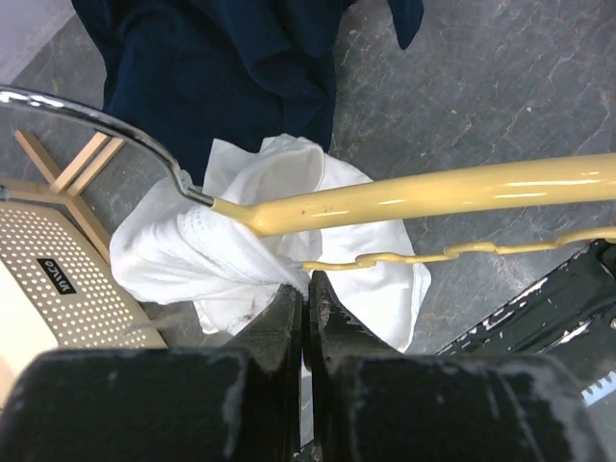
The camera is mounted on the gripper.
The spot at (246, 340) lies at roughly 82 mm from the camera.
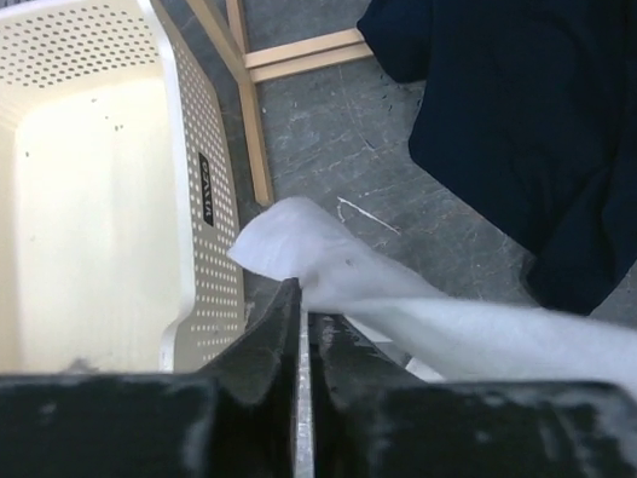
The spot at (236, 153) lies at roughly 479 mm from the camera.
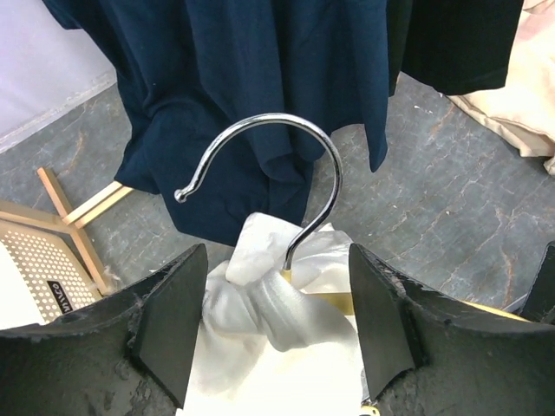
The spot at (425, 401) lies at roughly 71 mm from the camera.
